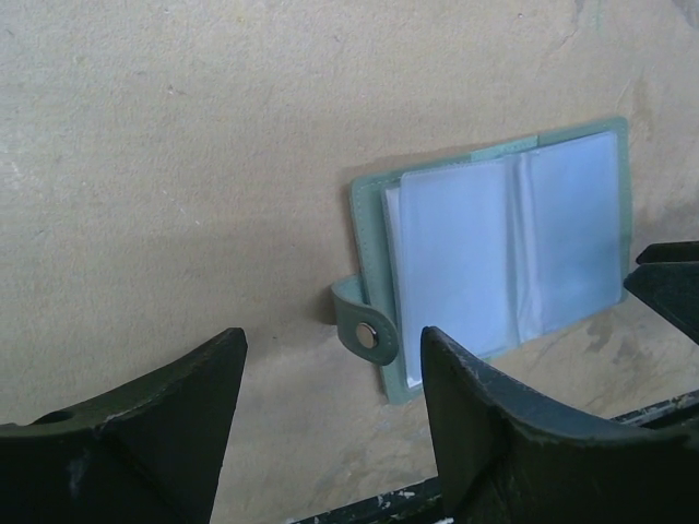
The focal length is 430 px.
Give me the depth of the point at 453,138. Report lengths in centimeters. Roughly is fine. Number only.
19
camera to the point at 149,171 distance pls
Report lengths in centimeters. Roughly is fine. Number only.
14
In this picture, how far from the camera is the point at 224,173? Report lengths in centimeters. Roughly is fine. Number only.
15
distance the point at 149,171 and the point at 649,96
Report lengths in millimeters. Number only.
252
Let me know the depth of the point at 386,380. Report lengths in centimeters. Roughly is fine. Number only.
19
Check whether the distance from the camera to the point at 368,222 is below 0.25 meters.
Yes
